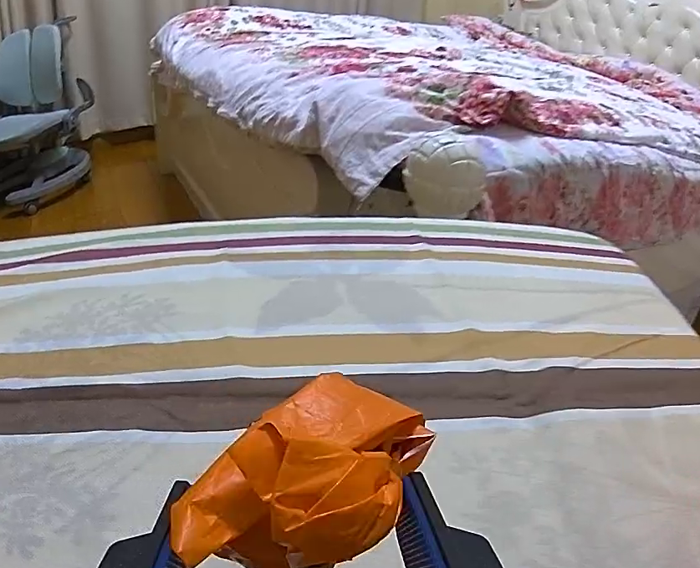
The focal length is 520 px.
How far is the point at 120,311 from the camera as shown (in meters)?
0.263

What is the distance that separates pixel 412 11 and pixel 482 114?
275.9cm

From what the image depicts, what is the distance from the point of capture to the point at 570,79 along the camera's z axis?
4.078 feet

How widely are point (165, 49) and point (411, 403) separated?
67.93 inches

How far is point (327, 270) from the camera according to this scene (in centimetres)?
30.9

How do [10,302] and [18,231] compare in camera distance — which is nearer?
[10,302]

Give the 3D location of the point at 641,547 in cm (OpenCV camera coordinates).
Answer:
(11.9, 9.7, 15.9)

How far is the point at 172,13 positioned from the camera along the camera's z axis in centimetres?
231.3

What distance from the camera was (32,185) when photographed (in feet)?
6.228

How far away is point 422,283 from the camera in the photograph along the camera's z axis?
302mm

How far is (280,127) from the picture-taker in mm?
728

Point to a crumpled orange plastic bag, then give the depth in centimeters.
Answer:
[311, 478], 9.0 centimeters

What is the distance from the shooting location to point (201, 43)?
1.360 metres

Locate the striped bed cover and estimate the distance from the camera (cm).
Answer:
(39, 407), 19.9 cm

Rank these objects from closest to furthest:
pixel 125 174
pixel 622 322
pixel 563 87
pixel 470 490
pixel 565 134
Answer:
1. pixel 470 490
2. pixel 622 322
3. pixel 565 134
4. pixel 563 87
5. pixel 125 174

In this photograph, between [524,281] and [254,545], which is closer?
[254,545]

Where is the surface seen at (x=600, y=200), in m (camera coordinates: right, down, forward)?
(0.408, -0.148, 0.760)

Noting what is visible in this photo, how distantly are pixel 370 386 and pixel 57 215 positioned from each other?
1998 millimetres

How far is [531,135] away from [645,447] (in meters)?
0.582
